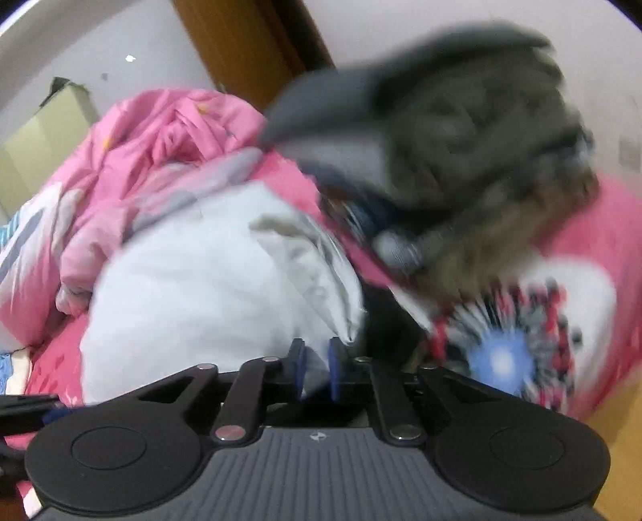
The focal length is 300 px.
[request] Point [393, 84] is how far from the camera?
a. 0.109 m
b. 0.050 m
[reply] a
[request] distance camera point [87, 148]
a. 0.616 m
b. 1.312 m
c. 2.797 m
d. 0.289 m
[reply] a
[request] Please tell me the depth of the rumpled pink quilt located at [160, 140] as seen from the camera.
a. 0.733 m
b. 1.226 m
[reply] a
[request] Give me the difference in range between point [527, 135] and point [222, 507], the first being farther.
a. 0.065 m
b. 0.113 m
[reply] b
